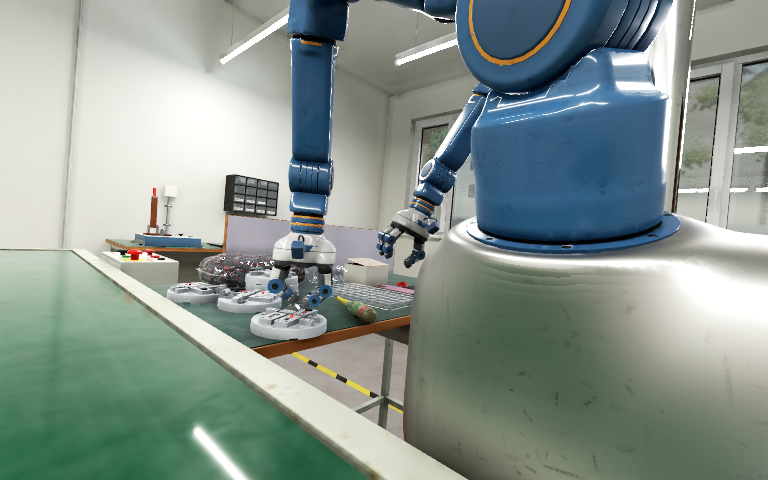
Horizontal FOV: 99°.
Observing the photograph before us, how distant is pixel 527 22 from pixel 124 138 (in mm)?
2805

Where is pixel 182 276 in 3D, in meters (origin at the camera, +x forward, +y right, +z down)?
(2.568, -1.569, 0.284)

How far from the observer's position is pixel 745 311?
0.18 m

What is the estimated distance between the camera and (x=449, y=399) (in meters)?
0.28

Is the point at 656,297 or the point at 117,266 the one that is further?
the point at 117,266

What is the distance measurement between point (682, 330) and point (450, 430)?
7.19 inches

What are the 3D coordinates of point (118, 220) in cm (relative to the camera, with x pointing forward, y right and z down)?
(224.8, -181.0, -13.3)

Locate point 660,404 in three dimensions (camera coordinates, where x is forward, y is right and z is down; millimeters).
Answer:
(191, 160, 95)

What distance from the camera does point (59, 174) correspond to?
2018 mm

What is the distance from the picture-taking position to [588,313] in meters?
0.21

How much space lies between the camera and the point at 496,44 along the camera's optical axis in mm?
229

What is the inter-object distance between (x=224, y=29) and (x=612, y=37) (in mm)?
3254

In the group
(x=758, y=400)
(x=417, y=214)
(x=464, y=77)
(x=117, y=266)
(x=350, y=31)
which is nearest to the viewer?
(x=758, y=400)

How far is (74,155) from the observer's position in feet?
6.76

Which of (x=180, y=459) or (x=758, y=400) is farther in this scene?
(x=180, y=459)

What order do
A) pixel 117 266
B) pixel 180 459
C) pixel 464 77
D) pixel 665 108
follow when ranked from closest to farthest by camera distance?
pixel 665 108 → pixel 180 459 → pixel 117 266 → pixel 464 77

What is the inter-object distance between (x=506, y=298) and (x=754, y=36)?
3.30 m

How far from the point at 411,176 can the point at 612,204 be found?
389.5cm

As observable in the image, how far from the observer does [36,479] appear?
21.6 centimetres

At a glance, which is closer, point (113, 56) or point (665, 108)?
point (665, 108)

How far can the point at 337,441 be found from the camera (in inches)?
10.86

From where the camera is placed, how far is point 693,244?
20.5cm

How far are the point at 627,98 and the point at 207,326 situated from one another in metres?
0.60
